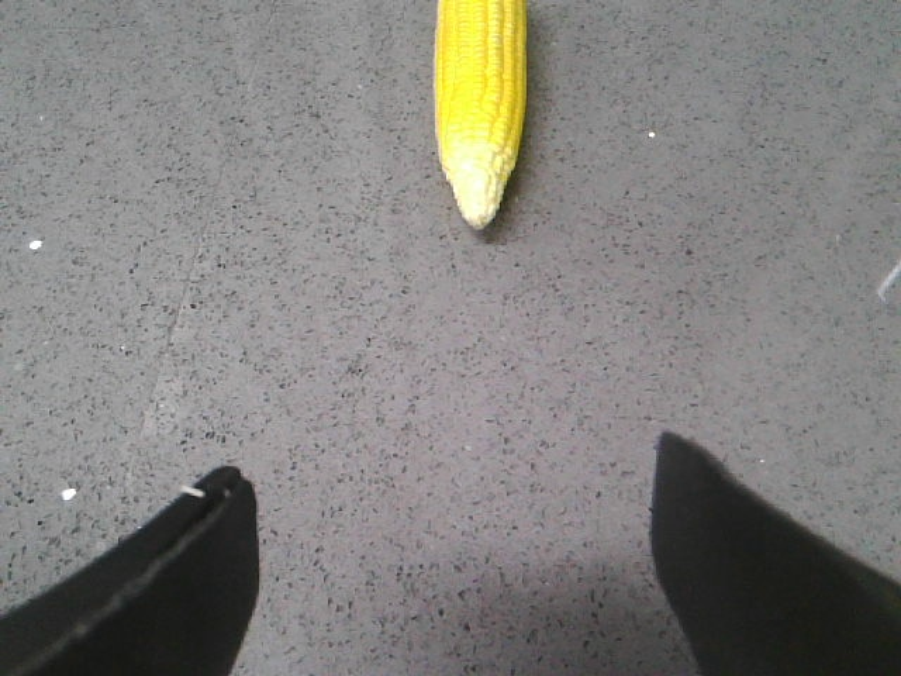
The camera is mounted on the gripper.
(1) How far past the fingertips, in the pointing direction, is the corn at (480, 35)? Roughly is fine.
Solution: 0.28 m
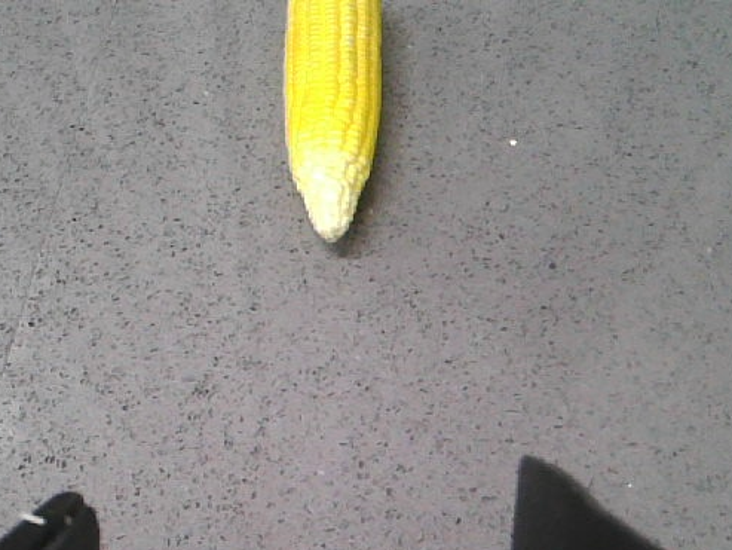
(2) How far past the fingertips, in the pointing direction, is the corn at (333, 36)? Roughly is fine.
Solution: 0.29 m
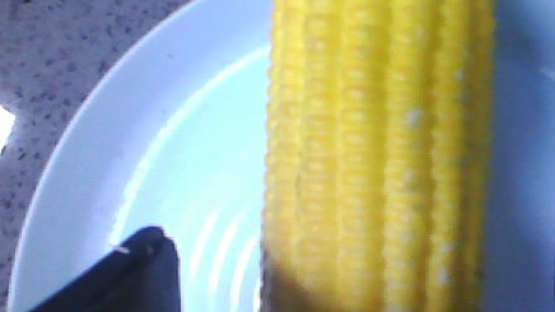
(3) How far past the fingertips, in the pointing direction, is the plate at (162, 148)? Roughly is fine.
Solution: 0.07 m
